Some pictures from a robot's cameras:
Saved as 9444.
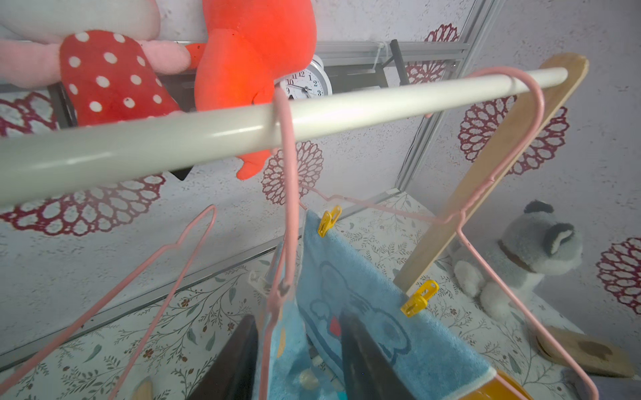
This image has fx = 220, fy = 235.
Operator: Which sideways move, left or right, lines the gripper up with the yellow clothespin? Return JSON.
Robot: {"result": "right"}
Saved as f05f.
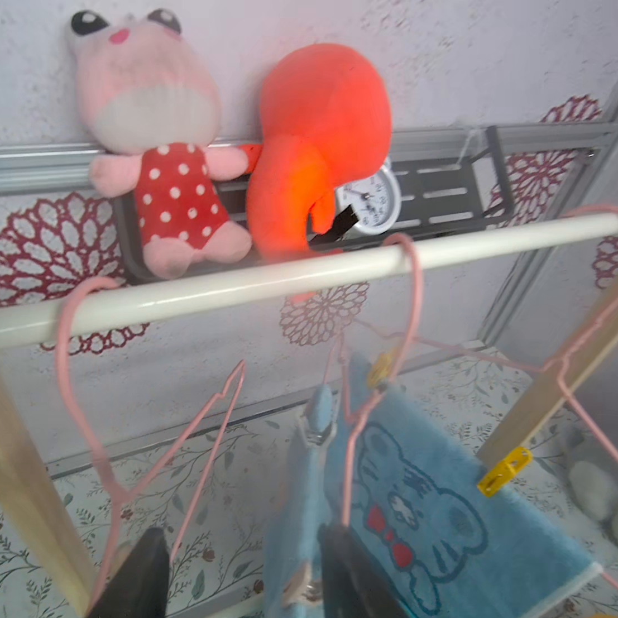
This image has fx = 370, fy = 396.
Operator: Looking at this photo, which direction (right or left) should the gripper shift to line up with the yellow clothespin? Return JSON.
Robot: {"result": "right"}
